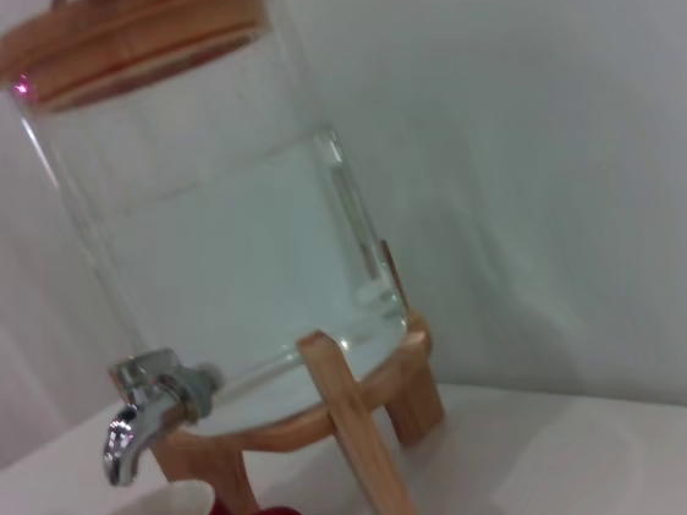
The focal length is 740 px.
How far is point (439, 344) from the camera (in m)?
0.588
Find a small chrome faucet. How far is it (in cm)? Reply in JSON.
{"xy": [166, 394], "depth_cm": 37.5}
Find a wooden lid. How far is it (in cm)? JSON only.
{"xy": [110, 43], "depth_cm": 32.6}
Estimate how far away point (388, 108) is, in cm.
50.7
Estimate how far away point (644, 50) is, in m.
0.377
